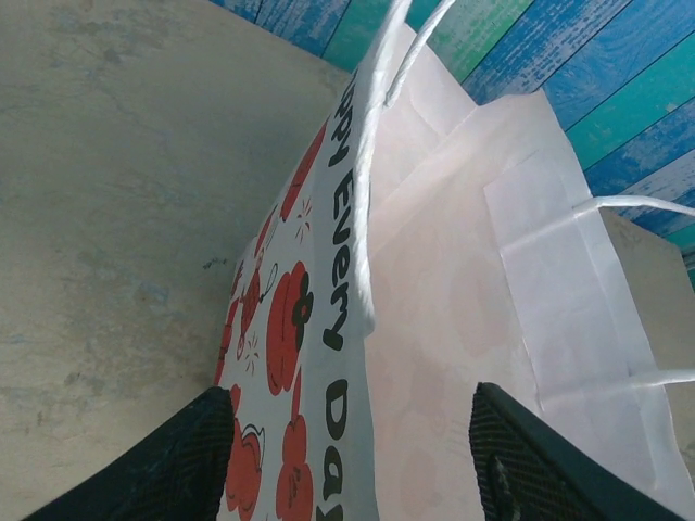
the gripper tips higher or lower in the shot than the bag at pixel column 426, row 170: lower
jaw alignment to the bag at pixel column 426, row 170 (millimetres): right 41; up 10
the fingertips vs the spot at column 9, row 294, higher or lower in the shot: lower
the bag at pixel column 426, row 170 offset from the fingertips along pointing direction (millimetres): 165
